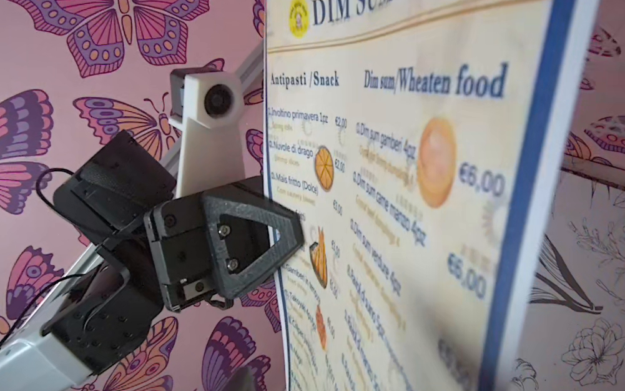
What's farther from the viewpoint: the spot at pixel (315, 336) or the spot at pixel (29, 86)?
spot at pixel (29, 86)

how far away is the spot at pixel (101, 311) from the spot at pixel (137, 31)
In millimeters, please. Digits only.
456

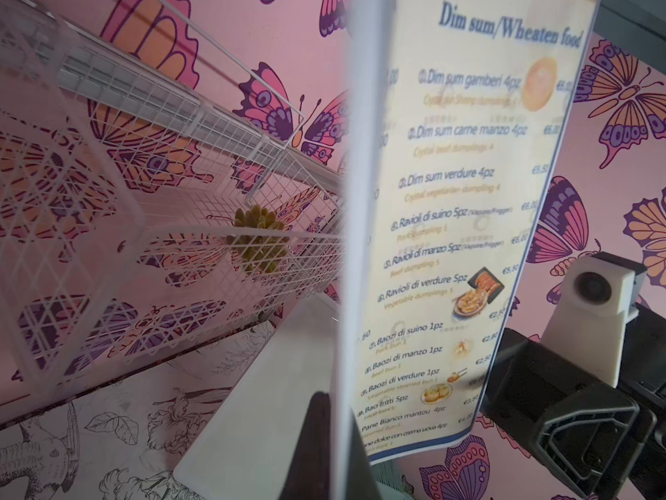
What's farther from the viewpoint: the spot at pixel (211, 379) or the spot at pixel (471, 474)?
spot at pixel (471, 474)

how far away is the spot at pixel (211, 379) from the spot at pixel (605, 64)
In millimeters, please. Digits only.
958

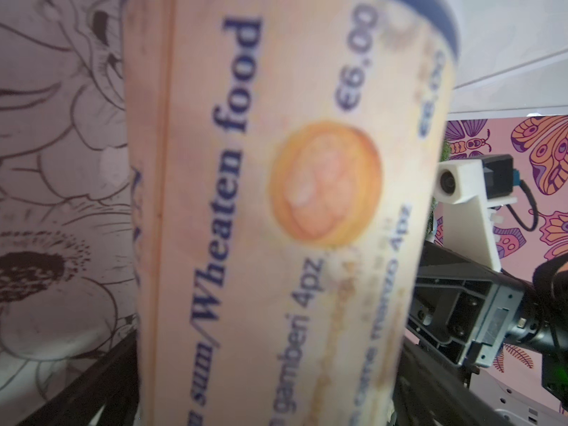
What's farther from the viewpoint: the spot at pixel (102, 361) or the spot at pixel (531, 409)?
spot at pixel (531, 409)

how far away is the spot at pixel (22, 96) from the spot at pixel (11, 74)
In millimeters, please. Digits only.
5

